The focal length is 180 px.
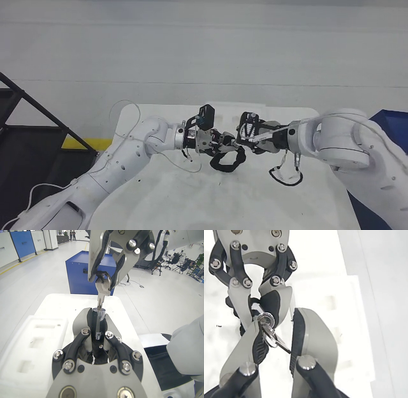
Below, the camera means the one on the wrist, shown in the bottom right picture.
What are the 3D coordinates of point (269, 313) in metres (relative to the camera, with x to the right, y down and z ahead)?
(-0.038, -0.001, 0.173)

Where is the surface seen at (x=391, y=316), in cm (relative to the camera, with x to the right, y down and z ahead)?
(66.4, 1.9, 146.1)

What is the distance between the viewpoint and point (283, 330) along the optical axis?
0.465 meters

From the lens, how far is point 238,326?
1.376ft

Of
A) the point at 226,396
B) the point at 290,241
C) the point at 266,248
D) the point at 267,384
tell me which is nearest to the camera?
the point at 226,396

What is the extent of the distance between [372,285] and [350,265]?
9.41 inches

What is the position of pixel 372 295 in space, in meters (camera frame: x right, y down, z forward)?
(0.500, -0.136, 1.415)

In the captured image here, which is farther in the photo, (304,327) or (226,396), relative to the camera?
(304,327)

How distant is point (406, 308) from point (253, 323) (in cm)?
165.8

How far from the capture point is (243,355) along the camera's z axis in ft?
0.306

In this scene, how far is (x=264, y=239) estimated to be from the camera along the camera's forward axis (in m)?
0.171

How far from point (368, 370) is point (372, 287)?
1.035m

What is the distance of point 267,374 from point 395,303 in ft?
4.446

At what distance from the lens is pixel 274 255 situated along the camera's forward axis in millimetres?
176

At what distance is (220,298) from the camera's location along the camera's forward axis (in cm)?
40.9

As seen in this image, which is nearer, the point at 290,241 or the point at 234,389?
the point at 234,389

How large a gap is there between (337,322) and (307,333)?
1.320ft

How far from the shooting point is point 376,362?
4.416ft

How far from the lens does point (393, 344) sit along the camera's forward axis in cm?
143.4

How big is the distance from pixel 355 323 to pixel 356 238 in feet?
3.675

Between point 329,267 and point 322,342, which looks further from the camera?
point 329,267

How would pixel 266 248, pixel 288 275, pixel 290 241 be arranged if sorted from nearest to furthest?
pixel 266 248 < pixel 288 275 < pixel 290 241

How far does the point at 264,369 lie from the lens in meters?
0.435
